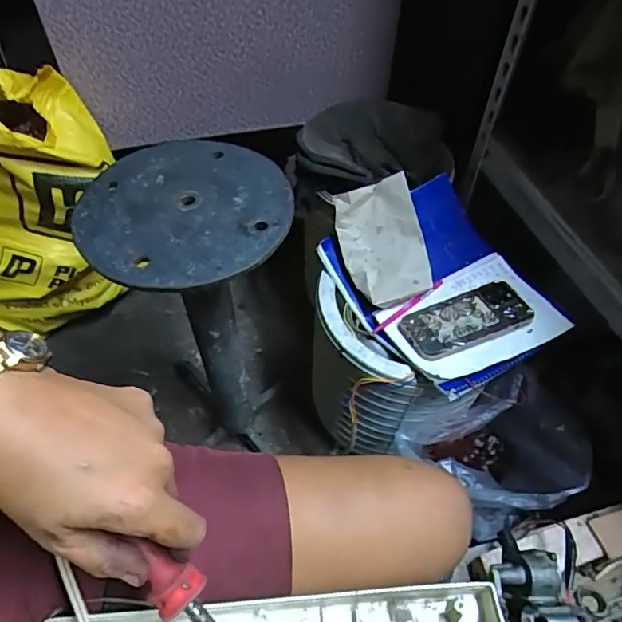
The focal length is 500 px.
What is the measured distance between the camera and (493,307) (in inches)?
26.43

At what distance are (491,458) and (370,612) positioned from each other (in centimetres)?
52.2

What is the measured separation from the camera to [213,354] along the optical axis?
0.69 metres

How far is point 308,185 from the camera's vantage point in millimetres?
799

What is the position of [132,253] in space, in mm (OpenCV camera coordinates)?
(-165, -54, 465)

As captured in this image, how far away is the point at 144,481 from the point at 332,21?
810mm

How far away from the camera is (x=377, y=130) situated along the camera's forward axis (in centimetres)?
88.4

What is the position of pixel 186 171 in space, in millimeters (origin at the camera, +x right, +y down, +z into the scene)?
(-131, -148, 530)

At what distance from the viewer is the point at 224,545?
374mm

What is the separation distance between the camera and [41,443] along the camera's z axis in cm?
23.4

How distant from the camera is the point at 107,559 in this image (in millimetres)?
253

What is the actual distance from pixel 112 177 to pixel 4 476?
0.37 m

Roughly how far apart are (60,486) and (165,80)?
0.79 metres

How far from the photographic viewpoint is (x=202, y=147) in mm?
561

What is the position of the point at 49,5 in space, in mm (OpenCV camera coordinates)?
(-371, -435, 713)

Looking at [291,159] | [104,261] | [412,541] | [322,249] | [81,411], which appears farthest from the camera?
[291,159]

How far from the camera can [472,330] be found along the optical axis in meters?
0.65

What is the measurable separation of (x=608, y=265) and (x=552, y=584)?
1.389ft

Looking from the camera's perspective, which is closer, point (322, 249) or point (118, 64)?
point (322, 249)

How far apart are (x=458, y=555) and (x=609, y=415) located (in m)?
0.47

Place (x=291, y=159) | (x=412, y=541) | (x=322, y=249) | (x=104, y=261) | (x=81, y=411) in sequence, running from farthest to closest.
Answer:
1. (x=291, y=159)
2. (x=322, y=249)
3. (x=104, y=261)
4. (x=412, y=541)
5. (x=81, y=411)

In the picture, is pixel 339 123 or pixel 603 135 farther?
pixel 339 123

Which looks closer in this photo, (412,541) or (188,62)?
(412,541)
